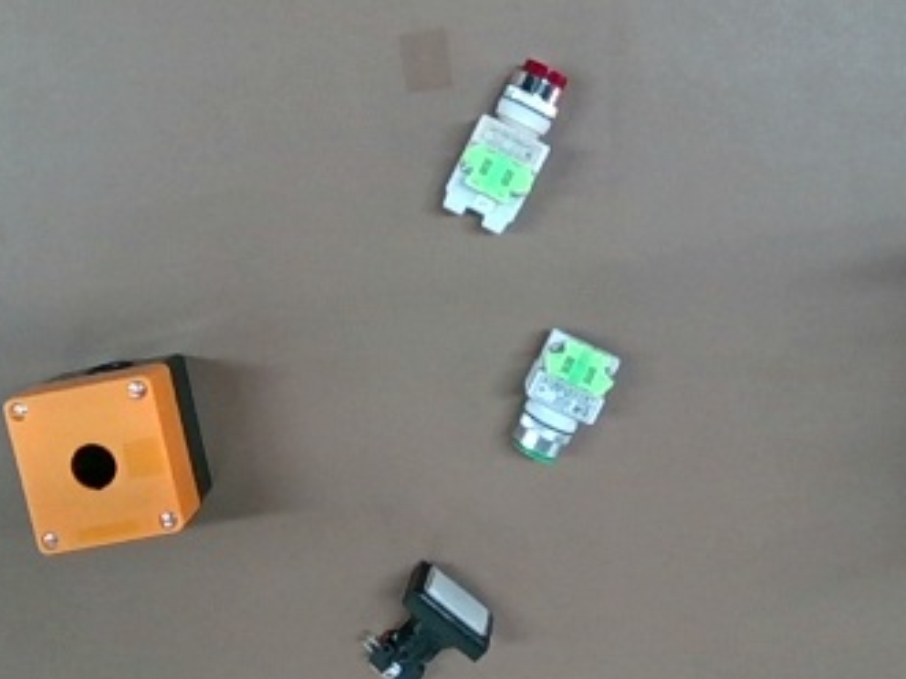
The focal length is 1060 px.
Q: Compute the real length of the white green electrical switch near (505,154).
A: 7.9 cm
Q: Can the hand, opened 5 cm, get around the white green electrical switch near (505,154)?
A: Yes
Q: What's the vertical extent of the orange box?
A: 6.3 cm
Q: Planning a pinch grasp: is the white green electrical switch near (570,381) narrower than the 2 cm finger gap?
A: No
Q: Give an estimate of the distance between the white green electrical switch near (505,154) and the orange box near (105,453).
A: 24.0 cm
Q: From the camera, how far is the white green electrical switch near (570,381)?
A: 52.8 cm
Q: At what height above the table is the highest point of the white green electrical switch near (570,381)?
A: 2.7 cm
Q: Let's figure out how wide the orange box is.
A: 8.4 cm
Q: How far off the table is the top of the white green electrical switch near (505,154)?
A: 2.5 cm
